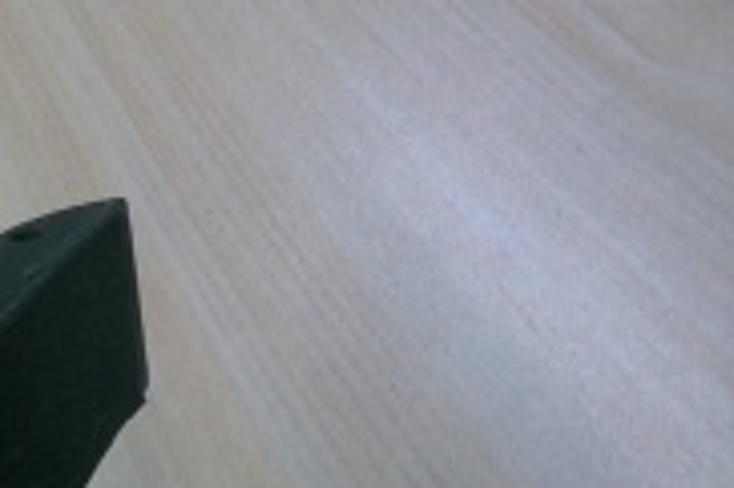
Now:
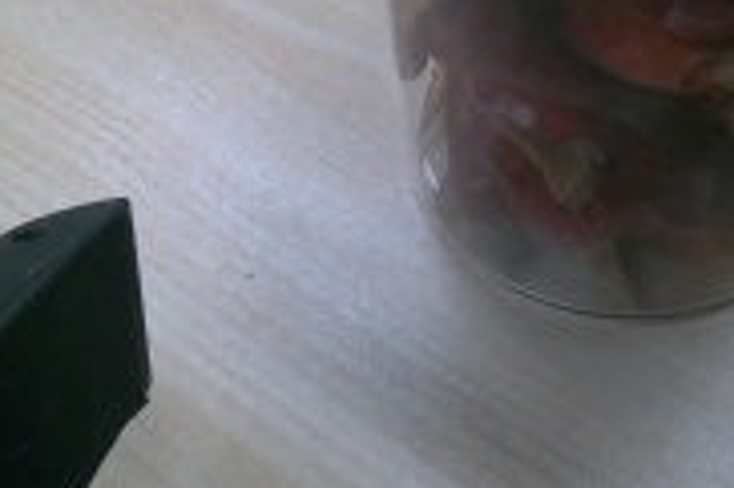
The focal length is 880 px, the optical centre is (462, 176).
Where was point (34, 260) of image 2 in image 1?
on the gripper
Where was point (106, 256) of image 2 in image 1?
on the gripper
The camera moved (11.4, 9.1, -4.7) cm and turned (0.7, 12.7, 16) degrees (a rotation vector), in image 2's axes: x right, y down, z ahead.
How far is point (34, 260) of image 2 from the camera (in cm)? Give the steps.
Match in image 1: it moves with the camera, so can't triangulate
Estimated depth ≈ 7.4 cm
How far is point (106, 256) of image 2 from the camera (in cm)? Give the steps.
Match in image 1: it moves with the camera, so can't triangulate
Estimated depth ≈ 8.1 cm
